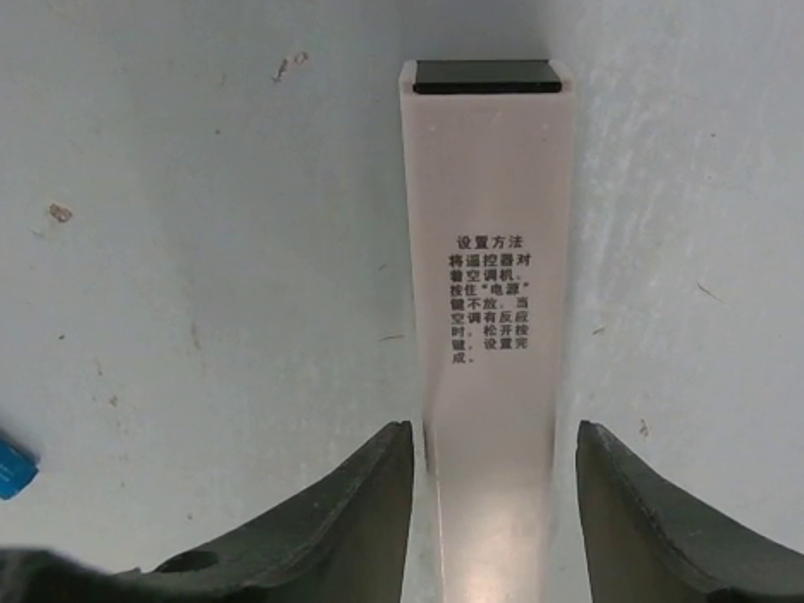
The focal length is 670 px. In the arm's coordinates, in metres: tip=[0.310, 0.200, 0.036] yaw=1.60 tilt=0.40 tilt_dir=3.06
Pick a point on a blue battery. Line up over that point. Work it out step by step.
Blue battery: pixel (0, 468)
Going straight down, the gripper lands at: (493, 437)
Offset right in the image ≈ -0.122 m
Offset up in the image ≈ -0.014 m
Image right, in the arm's axes = (cos(yaw), sin(yaw)) = (cos(1.60), sin(1.60)) = (-0.029, 1.000)
Image up, in the arm's axes = (-sin(yaw), cos(yaw)) = (-1.000, -0.029)
Move = offset right × image right + offset up × image up = -0.122 × (-0.029, 1.000) + (-0.014) × (-1.000, -0.029) = (0.018, -0.122) m
Goal = tip + move = (0.310, 0.200) + (0.018, -0.122) = (0.328, 0.078) m
Length of the move = √(0.018² + (-0.122)²) = 0.123 m
Already lined up (within 0.02 m)? 0.123 ≥ 0.02, so no
